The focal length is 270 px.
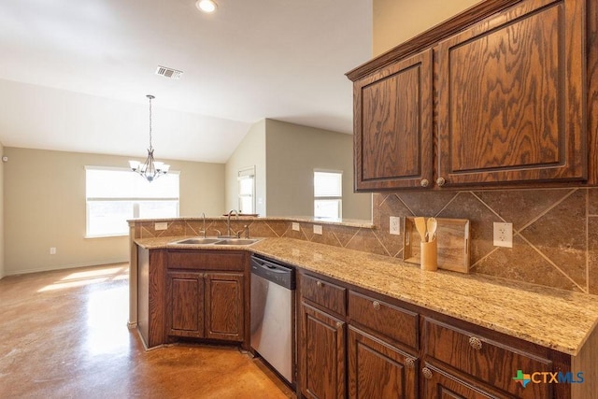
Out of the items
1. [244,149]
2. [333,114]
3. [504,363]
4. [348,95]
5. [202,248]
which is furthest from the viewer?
[244,149]

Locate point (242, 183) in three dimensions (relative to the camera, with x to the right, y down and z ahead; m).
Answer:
(-1.29, -0.36, 6.20)

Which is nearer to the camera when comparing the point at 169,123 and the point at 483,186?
the point at 483,186

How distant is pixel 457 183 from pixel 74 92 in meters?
5.24

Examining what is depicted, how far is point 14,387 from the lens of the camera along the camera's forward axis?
195 centimetres

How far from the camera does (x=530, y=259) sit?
1.32m

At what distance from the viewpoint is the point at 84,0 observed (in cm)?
208

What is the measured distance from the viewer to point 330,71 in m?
3.23

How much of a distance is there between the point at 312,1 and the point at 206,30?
3.31 feet

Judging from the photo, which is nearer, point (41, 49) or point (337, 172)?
point (41, 49)

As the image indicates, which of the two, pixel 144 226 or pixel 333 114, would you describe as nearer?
pixel 144 226

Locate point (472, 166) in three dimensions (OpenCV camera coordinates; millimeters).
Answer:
(799, -151, 1250)

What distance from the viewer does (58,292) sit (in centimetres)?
399

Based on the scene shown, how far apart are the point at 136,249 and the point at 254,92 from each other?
255cm

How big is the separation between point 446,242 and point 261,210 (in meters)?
3.90

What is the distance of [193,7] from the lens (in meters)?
2.15

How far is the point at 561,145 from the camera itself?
3.31ft

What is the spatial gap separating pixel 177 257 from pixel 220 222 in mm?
727

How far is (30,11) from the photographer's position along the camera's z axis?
2.24m

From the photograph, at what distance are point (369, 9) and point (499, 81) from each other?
1480 mm

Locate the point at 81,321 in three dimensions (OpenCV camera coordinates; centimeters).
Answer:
(-242, 136, 301)

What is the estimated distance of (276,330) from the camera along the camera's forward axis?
6.49 feet

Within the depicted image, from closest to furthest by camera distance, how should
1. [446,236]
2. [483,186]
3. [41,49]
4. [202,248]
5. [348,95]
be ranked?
[483,186], [446,236], [202,248], [41,49], [348,95]
